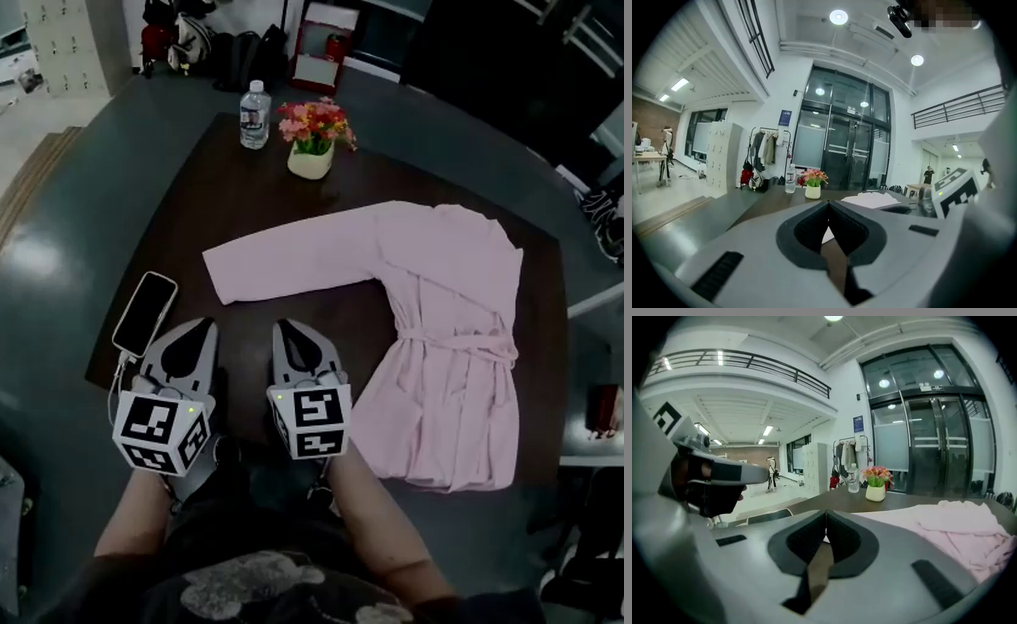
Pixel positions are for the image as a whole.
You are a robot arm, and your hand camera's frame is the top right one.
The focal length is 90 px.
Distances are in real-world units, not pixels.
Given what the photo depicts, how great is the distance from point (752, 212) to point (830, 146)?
100.56 inches

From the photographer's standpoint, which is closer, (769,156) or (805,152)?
(769,156)

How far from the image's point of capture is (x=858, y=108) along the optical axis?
3.02 metres

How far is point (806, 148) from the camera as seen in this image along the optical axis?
267.3 cm

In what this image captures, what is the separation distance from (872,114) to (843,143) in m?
1.68

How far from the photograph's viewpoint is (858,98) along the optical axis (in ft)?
9.94

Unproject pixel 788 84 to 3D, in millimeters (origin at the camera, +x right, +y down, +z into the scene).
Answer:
(-1122, -2131, 2223)

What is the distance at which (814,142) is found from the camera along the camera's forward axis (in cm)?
271.5

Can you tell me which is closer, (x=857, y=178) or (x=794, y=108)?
(x=794, y=108)

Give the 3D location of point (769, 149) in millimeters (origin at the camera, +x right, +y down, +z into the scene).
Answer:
(-1188, -121, 1758)

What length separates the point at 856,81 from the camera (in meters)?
3.03

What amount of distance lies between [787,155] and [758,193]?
3.666ft

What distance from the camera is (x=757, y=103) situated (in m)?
2.07

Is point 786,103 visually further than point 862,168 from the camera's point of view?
No

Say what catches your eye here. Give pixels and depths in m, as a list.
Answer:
- robe [872,200]: 0.574 m

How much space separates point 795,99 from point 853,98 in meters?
2.07

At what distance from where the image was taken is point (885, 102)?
329.9cm

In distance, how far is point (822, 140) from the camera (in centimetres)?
275.4
